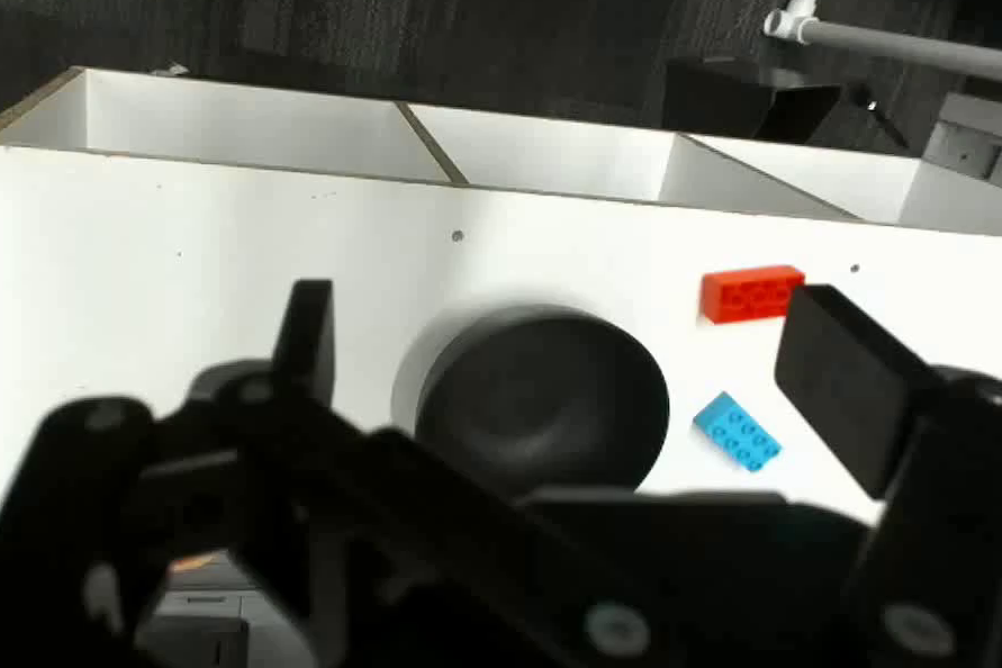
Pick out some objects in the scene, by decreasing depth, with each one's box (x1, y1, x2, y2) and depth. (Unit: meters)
black box: [662, 56, 841, 144], 1.254 m
blue toy brick: [695, 392, 782, 472], 0.617 m
black bowl: [416, 308, 669, 498], 0.591 m
red toy brick: [701, 265, 805, 324], 0.581 m

